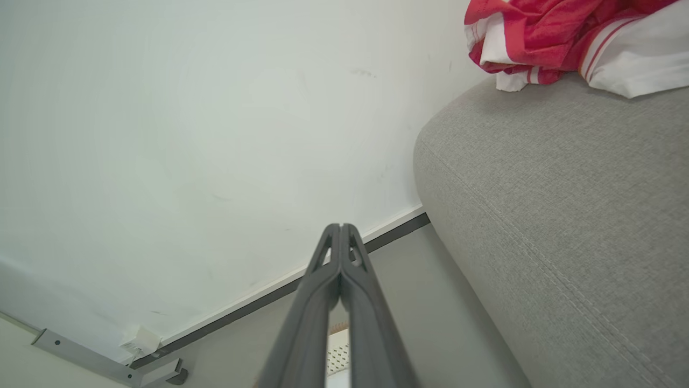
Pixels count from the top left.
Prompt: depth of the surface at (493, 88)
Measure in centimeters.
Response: 35.5

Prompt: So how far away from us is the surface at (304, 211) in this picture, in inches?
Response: 26.7

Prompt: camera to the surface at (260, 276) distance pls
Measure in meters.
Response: 0.790

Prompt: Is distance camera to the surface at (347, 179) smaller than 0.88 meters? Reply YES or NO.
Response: YES.

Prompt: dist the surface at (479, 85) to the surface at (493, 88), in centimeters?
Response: 4.2

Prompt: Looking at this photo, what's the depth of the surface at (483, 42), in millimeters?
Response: 303

